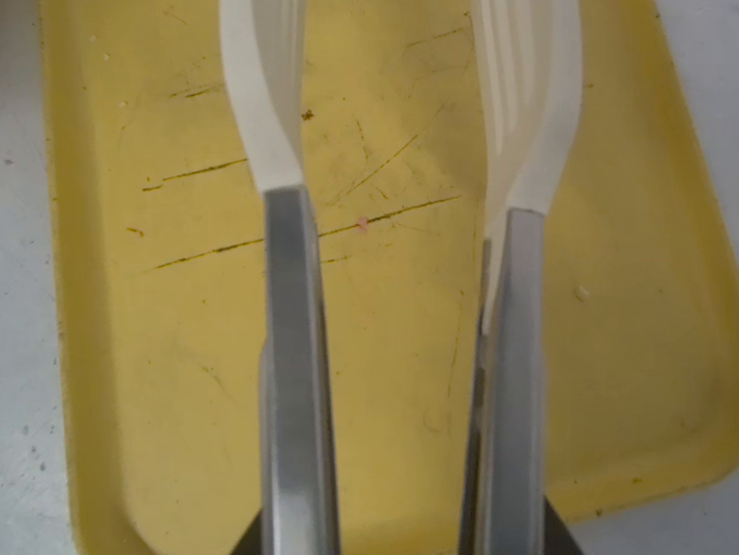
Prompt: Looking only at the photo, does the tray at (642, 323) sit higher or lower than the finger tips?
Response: The tray at (642, 323) is higher in the photo.

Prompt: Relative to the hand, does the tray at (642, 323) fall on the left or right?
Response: Right for the tray at (642, 323).

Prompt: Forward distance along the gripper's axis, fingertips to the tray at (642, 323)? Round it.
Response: The tray at (642, 323) is 8 centimetres ahead.

